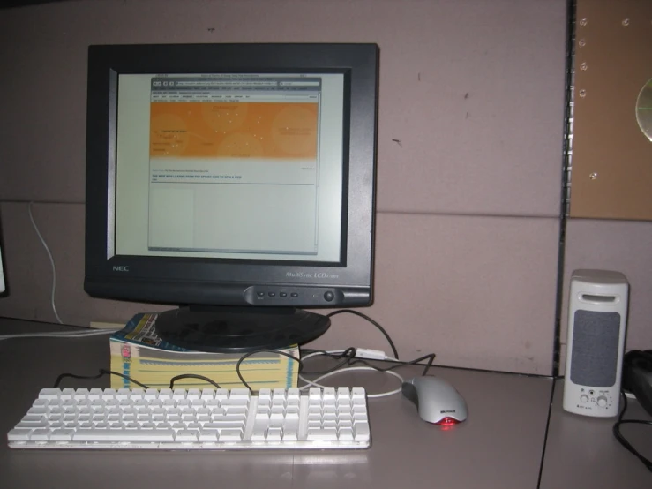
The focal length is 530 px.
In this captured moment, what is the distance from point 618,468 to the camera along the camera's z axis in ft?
1.91

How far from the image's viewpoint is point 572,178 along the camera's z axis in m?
0.82

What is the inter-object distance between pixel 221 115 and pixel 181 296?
0.28 m

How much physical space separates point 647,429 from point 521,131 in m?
0.45

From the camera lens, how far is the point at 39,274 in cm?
106

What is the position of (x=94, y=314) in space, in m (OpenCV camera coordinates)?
(-0.45, 0.14, 1.04)

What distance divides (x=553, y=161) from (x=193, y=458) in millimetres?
667

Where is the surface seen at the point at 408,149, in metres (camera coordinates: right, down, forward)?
(0.14, -0.16, 0.88)

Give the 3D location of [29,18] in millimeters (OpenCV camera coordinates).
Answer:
(-584, -444, 1041)

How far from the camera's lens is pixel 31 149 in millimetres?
1051

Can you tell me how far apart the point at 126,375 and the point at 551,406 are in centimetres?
60

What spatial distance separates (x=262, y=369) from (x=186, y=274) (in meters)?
0.18

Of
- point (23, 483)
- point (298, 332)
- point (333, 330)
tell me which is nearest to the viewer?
point (23, 483)

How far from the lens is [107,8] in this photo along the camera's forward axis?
0.99m

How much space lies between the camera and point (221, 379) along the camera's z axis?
0.74 m

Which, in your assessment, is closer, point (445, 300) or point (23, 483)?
point (23, 483)

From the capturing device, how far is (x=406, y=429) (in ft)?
2.15

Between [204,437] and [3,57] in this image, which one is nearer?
[204,437]

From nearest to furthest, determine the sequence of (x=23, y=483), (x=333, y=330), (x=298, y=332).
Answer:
(x=23, y=483) < (x=298, y=332) < (x=333, y=330)

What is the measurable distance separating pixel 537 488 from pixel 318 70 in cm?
59

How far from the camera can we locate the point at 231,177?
784 millimetres

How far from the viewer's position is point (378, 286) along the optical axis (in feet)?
2.97
